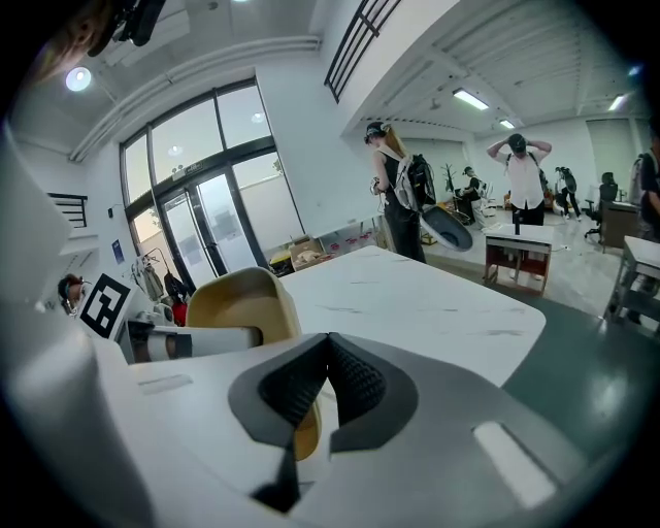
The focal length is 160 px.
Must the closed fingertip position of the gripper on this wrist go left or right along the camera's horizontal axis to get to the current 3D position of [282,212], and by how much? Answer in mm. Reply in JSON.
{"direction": "left", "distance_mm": 873}

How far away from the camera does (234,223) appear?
8.299ft

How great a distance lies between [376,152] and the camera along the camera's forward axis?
41.97 inches

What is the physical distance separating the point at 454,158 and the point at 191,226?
6458 millimetres

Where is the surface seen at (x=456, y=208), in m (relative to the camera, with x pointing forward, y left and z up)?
(3.122, -3.081, 1.265)

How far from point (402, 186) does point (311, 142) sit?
226.0cm

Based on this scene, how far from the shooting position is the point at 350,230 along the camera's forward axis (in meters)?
2.434

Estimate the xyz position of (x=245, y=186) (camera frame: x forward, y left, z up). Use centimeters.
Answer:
(246.2, 152.1, 133.9)

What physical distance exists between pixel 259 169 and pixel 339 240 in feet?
6.438

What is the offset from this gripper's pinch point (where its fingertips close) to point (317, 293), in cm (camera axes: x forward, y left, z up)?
(35.6, 3.3, -4.6)

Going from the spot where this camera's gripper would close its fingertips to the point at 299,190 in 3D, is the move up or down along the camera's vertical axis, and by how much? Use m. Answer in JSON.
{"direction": "up", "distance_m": 1.267}

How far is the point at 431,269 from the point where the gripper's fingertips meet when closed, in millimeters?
383

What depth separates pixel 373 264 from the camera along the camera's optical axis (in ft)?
1.754

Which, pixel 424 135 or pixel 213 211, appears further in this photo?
pixel 424 135

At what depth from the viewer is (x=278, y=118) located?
217.3 centimetres

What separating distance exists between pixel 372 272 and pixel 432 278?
0.183 metres

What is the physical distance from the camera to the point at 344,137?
98.08 inches

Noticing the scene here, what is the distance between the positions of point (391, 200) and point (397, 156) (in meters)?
0.348

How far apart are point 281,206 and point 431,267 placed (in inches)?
108.95

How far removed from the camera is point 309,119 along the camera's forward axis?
228.5cm

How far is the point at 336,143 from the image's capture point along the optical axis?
97.93 inches

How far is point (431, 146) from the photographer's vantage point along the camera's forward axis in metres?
2.992

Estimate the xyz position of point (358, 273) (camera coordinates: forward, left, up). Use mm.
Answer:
(504, -91, -44)

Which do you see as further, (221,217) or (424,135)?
(424,135)
